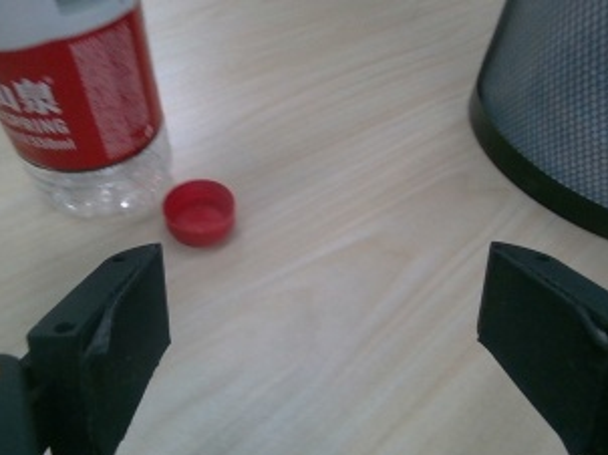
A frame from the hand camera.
Could you tell me whether the cap would fit into a gap 0.5 in wide? Answer in JSON.
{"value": false}

Which lies at the greater depth: the cap or the bottle? Answer in JSON.
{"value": "cap"}

